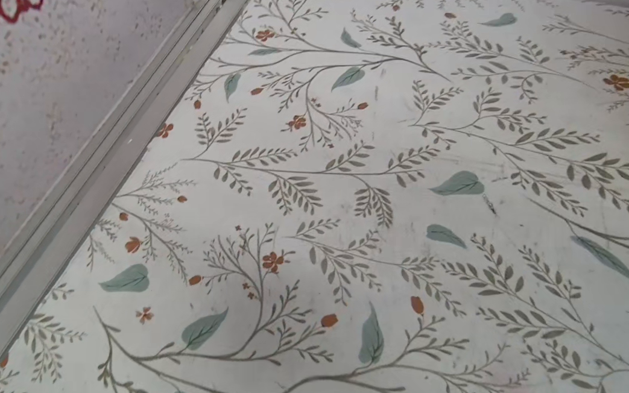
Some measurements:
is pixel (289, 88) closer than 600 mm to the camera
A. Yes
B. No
A
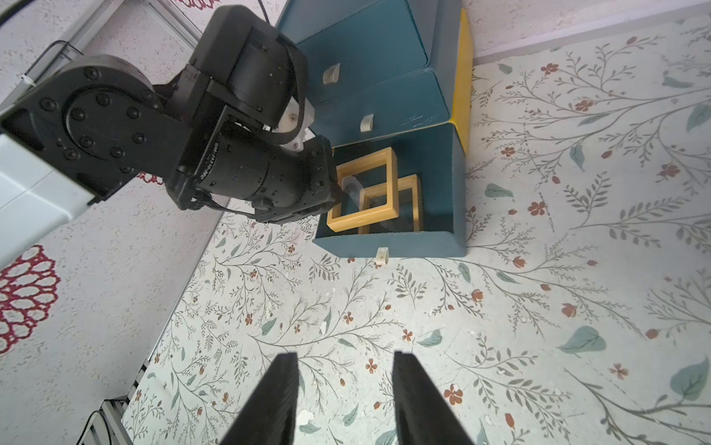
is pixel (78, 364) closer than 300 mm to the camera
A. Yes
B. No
B
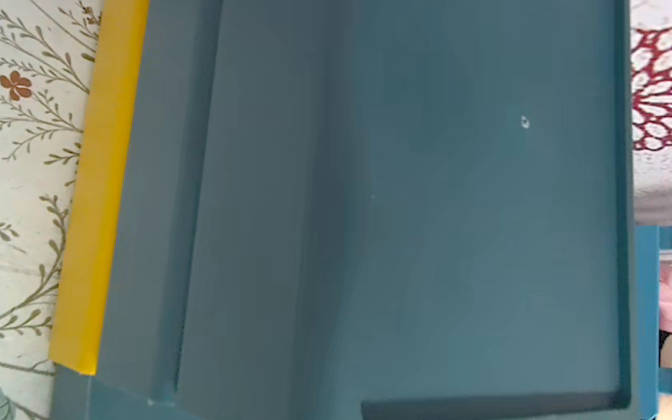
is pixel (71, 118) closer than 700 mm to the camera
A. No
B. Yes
B
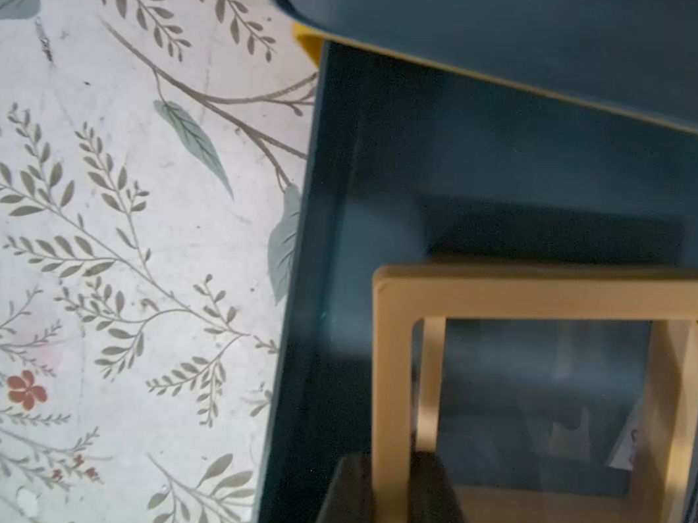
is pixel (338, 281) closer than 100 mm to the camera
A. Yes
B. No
B
